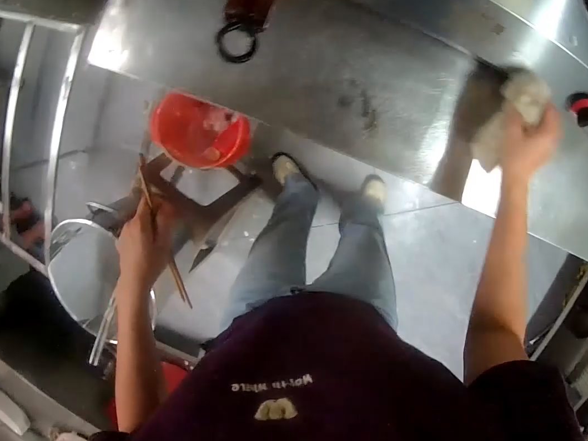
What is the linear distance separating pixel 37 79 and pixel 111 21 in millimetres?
1473

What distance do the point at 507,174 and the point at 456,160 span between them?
0.115 metres

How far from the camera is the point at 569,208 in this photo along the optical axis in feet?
1.573

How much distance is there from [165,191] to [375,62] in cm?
67.1

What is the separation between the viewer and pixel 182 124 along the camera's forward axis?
1.021m

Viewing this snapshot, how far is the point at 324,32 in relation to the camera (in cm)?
44.0

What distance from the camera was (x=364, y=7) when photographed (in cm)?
41.3

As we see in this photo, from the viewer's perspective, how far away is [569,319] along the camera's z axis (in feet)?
3.965

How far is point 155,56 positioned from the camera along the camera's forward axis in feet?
1.547

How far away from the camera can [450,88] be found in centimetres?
43.2

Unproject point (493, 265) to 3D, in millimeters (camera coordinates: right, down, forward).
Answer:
(254, 64, 383)

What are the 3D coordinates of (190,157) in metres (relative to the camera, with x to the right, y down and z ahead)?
(-0.325, -0.190, 1.019)

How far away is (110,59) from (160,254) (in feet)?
1.133

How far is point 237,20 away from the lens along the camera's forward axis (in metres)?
0.182

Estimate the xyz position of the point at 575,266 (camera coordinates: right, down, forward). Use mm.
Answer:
(1495, 299, 1363)

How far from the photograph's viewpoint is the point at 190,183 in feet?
4.317
